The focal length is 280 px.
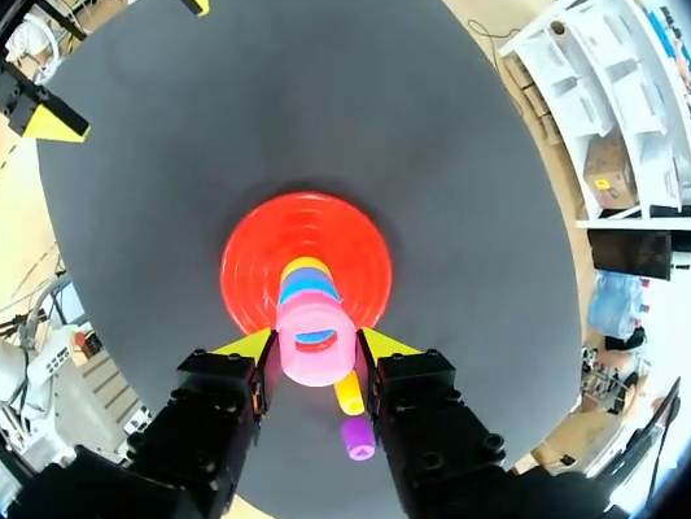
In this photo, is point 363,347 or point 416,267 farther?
point 416,267

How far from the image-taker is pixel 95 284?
0.237 m

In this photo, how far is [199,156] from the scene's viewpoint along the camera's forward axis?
0.799ft

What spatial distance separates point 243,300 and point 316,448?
0.784 ft

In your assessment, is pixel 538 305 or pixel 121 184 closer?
pixel 121 184

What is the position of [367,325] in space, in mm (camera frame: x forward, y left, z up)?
(274, -23, -67)

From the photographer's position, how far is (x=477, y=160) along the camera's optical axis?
0.965 feet

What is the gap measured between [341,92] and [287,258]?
18.7 cm

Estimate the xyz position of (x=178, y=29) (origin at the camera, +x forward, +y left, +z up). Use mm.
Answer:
(207, 213, 293)

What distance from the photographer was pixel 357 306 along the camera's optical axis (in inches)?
10.57

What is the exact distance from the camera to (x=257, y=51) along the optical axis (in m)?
0.235

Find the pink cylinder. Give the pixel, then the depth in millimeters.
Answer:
(316,366), 104 millimeters

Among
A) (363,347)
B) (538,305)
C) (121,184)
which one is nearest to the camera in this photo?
(363,347)

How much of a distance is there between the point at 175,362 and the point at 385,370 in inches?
11.82

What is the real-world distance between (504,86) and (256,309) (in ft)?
1.432

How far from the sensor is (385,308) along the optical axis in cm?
29.8

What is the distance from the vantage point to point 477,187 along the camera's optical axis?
0.299 metres

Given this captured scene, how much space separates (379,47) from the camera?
0.256 metres
